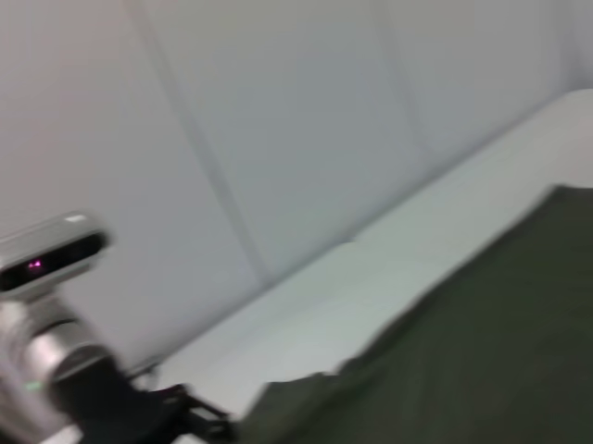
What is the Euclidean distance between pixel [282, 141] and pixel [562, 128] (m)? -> It comes to 0.503 meters.
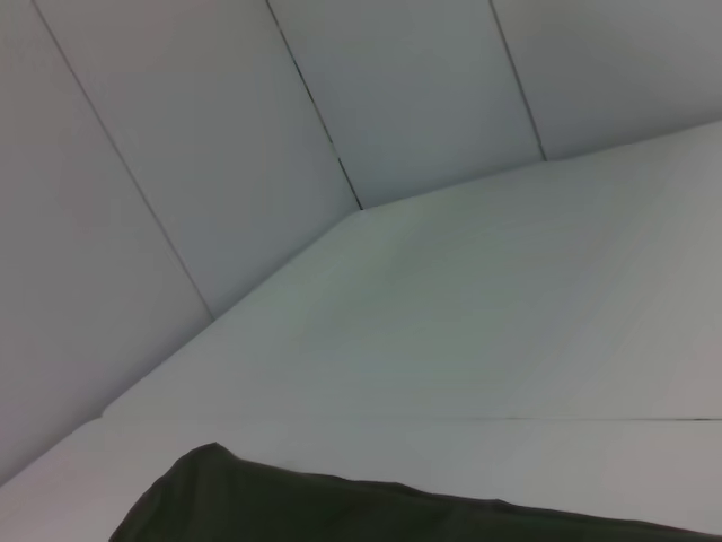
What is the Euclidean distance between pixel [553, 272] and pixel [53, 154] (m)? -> It comes to 0.635 meters.
